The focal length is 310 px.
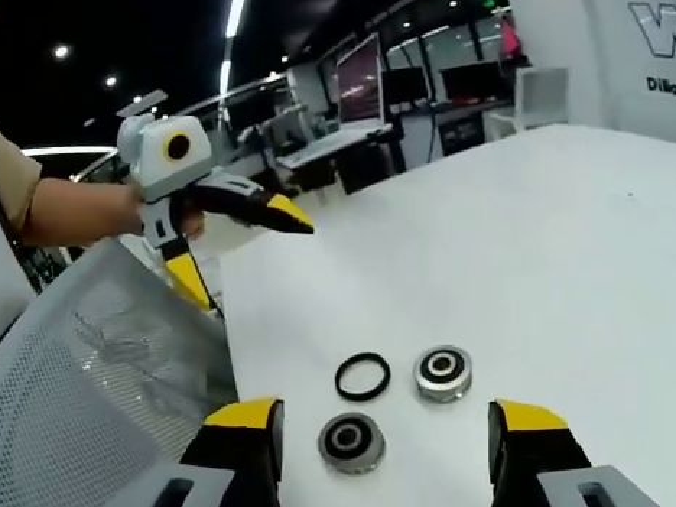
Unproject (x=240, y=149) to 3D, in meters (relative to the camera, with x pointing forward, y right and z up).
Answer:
(3.569, -1.259, 1.284)

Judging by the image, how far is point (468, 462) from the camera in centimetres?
14.0

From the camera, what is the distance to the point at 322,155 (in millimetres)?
660

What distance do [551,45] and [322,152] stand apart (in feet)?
6.47

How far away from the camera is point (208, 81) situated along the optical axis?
12.860 ft

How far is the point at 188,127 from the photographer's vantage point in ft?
0.77

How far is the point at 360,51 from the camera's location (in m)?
0.67

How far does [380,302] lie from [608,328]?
22.0cm

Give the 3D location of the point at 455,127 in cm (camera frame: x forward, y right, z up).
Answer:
(187.8, 79.0, 87.9)

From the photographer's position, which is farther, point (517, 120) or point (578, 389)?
point (517, 120)

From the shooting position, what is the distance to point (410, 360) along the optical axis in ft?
0.75

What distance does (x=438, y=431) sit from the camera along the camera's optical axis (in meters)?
0.17

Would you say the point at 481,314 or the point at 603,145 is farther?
the point at 603,145

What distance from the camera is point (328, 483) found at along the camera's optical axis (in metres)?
0.16

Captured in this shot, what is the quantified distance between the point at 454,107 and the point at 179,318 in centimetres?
211.4

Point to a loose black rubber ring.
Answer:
(364, 377)

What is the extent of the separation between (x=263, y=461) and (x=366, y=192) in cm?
60.1

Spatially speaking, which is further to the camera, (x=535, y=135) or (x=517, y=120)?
(x=517, y=120)
